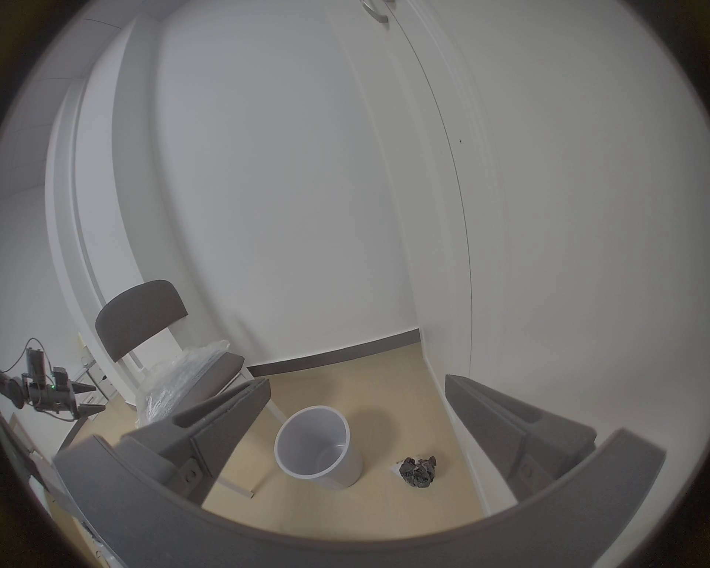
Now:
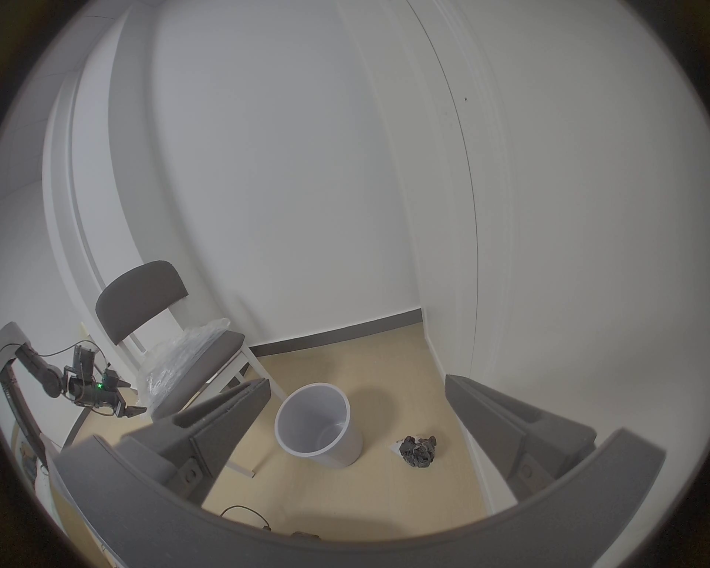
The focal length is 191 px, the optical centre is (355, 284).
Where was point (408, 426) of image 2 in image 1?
[407, 447]
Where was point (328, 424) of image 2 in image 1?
[328, 445]
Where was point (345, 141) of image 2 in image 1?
[343, 167]
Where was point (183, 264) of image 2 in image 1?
[183, 284]
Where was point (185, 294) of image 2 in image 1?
[185, 314]
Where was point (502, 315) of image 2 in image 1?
[493, 345]
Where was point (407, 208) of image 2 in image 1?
[403, 235]
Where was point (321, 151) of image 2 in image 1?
[320, 176]
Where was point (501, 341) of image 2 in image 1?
[493, 368]
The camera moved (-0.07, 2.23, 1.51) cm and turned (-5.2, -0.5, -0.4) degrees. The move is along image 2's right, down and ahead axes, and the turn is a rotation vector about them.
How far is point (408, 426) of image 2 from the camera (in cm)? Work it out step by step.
Same point in image 1: (407, 447)
Lens distortion: too large to triangulate
Estimated depth ≈ 55.5 cm
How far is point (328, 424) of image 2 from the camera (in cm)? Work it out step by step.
Same point in image 1: (328, 445)
Lens distortion: too large to triangulate
Estimated depth ≈ 60.7 cm
